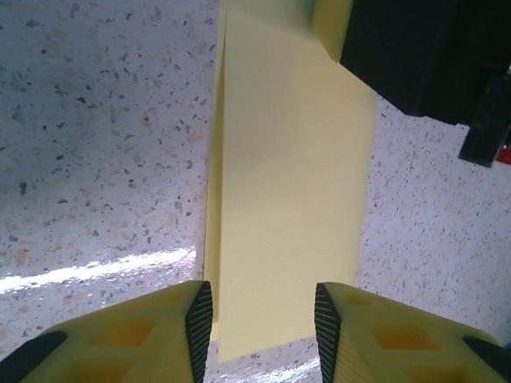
What's the offset between my fingertips and the yellow paper at (295, 150), per axis of my own frame in cm? Answer in JSON. Use signs: + is right and up and forward.
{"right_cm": 1.5, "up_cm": 0.7, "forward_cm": 8.5}

